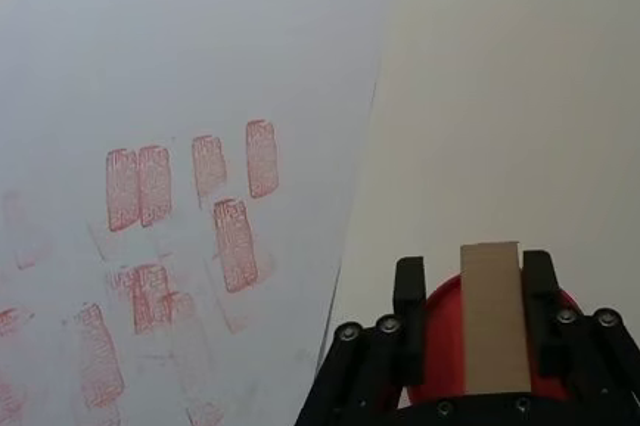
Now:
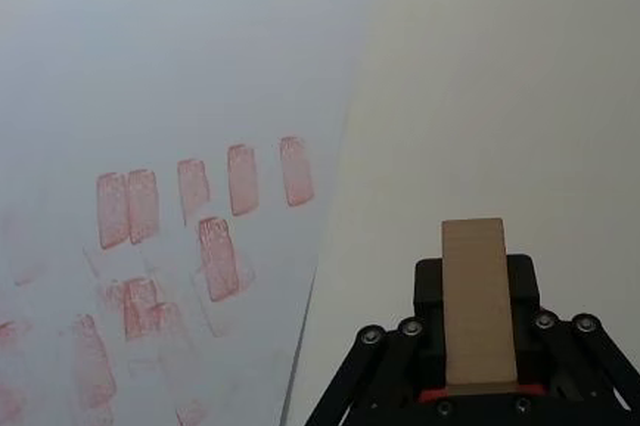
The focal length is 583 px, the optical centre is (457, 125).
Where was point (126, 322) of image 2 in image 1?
[135, 310]
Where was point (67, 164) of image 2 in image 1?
[71, 146]
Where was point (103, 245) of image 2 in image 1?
[112, 227]
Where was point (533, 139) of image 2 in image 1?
[560, 115]
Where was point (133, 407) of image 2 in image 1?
[145, 401]
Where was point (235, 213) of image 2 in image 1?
[253, 194]
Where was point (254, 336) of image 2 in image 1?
[270, 325]
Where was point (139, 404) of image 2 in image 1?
[151, 398]
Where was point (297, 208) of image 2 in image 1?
[312, 190]
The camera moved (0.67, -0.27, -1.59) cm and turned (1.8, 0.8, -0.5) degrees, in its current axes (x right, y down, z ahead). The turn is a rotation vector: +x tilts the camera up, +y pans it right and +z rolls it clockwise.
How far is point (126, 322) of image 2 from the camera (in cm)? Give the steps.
Match in image 1: (135, 310)
Lens distortion: small
Without the rotation = (135, 310) rotated by (-1.8, -0.8, 0.5) degrees = (119, 329)
Parallax in x = 119 - 126 = -7 px, too small to triangulate
Depth: about 22.7 cm
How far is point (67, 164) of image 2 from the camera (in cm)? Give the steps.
Match in image 1: (71, 146)
Lens distortion: small
Without the rotation = (71, 146) rotated by (-1.8, -0.8, 0.5) degrees = (58, 161)
Parallax in x = 58 - 67 = -9 px, too small to triangulate
Depth: about 27.8 cm
